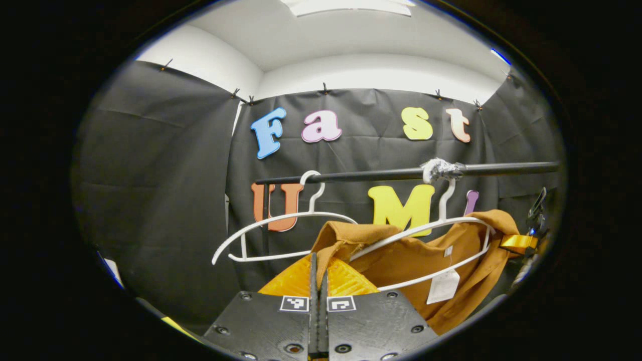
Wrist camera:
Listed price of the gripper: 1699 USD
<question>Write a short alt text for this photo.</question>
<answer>A fisheye view of a gripper in front of a brown garment and white hangers on a rail, with colourful letters on a black backdrop.</answer>
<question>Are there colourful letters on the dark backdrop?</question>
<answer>Yes, there are.</answer>
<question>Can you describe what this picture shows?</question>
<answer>A gripper with two jaws is close to a brown garment on a white hanger, with another white hanger on a dark rail and colourful letters on the black fabric behind.</answer>
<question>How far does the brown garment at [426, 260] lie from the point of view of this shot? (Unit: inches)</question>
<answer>~5.9 inches</answer>
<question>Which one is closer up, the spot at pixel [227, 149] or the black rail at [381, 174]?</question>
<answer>The black rail at [381, 174]</answer>
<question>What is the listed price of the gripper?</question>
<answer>The gripper's listed price is 1699 USD.</answer>
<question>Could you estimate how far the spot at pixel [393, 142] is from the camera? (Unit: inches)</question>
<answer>~29.4 inches</answer>
